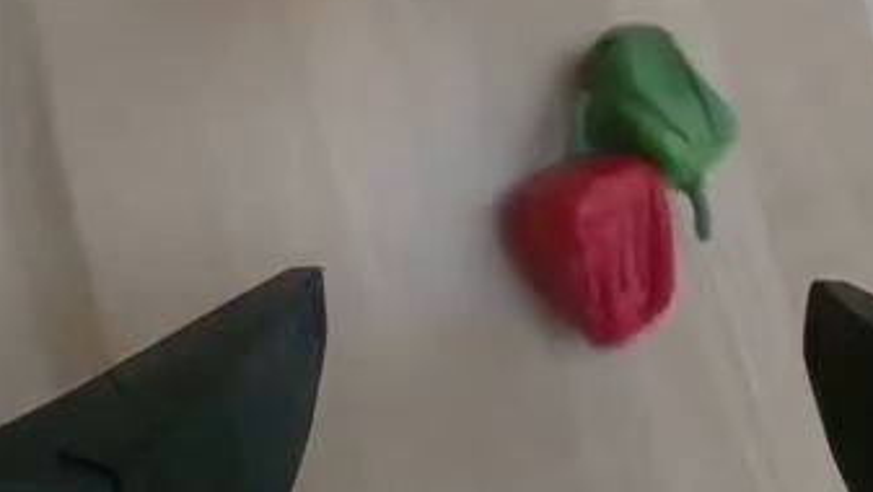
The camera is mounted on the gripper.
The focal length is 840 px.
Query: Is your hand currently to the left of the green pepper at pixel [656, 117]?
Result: Yes
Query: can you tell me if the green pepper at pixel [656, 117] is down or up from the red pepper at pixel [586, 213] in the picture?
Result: up
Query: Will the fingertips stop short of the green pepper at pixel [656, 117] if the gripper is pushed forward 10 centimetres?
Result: No
